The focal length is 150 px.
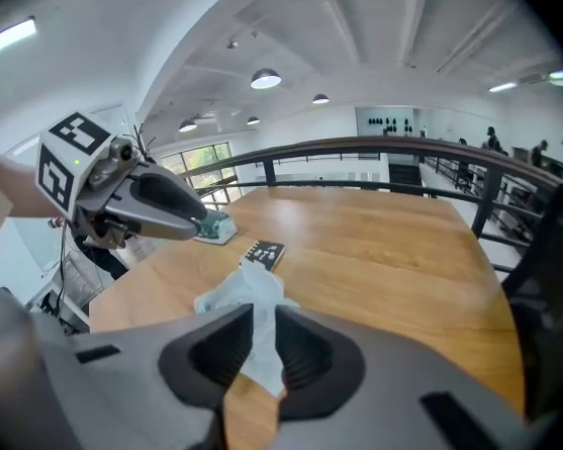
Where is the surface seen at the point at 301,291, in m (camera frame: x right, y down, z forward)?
(0.039, 0.124, 0.270)

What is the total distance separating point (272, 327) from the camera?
18.0 cm

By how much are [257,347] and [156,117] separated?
588.3 centimetres

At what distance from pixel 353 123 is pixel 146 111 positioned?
19.474 ft

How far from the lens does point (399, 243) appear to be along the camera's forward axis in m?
0.333

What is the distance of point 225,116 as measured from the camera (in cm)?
438.9

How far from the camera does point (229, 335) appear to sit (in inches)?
2.70

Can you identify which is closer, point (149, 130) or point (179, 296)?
point (179, 296)

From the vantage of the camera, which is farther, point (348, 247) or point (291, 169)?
point (291, 169)

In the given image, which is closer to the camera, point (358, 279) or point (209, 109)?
point (358, 279)

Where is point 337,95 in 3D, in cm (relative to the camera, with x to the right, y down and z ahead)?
(196.5, -436.7, 420.8)

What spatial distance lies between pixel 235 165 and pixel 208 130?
201.55 inches

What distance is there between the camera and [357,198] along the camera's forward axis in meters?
0.587

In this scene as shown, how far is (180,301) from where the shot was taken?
0.268m

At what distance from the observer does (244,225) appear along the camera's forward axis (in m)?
0.538

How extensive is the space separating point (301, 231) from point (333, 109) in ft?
20.426

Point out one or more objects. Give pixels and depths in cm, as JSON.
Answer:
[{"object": "railing", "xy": [385, 148], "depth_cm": 61.2}]

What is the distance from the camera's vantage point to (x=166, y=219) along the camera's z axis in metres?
0.128
